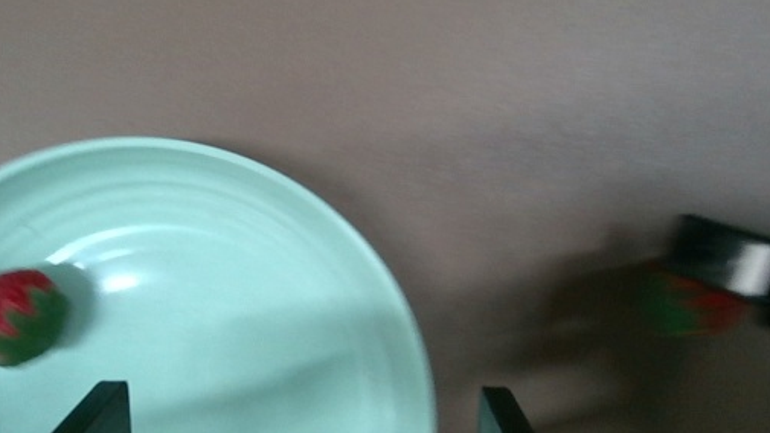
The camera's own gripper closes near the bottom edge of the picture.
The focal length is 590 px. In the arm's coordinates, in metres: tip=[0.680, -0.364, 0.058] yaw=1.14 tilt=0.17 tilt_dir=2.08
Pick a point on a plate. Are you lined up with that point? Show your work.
Plate: pixel (256, 327)
Where the gripper would land: (300, 369)
Error right in the picture ≈ -0.016 m
Error up in the picture ≈ 0.016 m
Picture right, in the arm's axes = (cos(yaw), sin(yaw)) = (cos(1.14), sin(1.14)) = (0.418, 0.909)
Picture up, in the arm's axes = (-sin(yaw), cos(yaw)) = (-0.909, 0.418)
Move = error right × picture right + error up × picture up = -0.016 × (0.418, 0.909) + 0.016 × (-0.909, 0.418) = (-0.021, -0.008) m
Goal = tip + move = (0.680, -0.364) + (-0.021, -0.008) = (0.659, -0.372) m
Distance to move = √((-0.021)² + (-0.008)²) = 0.022 m
Lined up (within 0.02 m)? 0.022 ≥ 0.02, so no
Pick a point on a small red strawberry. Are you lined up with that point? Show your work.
Small red strawberry: pixel (17, 311)
Where the gripper would land: (300, 369)
Error right in the picture ≈ -0.090 m
Error up in the picture ≈ 0.028 m
Picture right, in the arm's axes = (cos(yaw), sin(yaw)) = (cos(1.14), sin(1.14)) = (0.418, 0.909)
Picture up, in the arm's axes = (-sin(yaw), cos(yaw)) = (-0.909, 0.418)
Move = error right × picture right + error up × picture up = -0.090 × (0.418, 0.909) + 0.028 × (-0.909, 0.418) = (-0.063, -0.070) m
Goal = tip + move = (0.680, -0.364) + (-0.063, -0.070) = (0.617, -0.434) m
Distance to move = √((-0.063)² + (-0.070)²) = 0.094 m
Lined up (within 0.02 m)? 0.094 ≥ 0.02, so no
